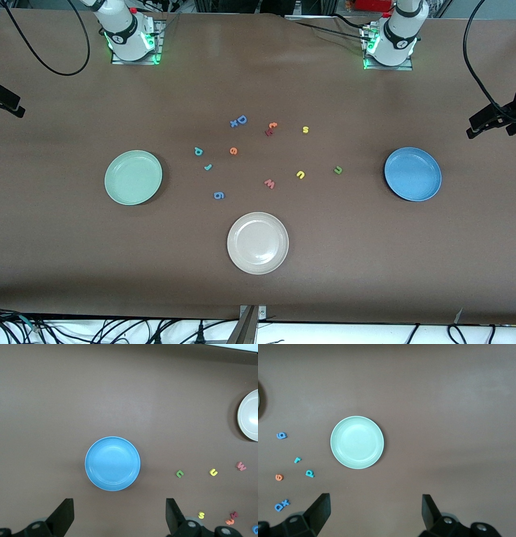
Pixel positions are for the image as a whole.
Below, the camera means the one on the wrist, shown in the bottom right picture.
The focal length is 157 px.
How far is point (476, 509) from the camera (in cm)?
62.7
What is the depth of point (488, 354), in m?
0.552
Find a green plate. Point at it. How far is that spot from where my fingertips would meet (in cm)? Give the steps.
Where the fingertips would meet: pixel (377, 497), depth ≈ 16.4 cm
Green plate: pixel (357, 442), depth ≈ 59.6 cm
Forward = object depth − fingertip depth = 59.6 − 16.4 = 43.2 cm
Right of the fingertips ≈ -10.5 cm
Down from the fingertips ≈ -5.4 cm
Distance = √(forward² + right² + down²) = √(43.2² + (-10.5)² + (-5.4)²) = 44.8 cm
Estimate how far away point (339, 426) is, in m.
0.577
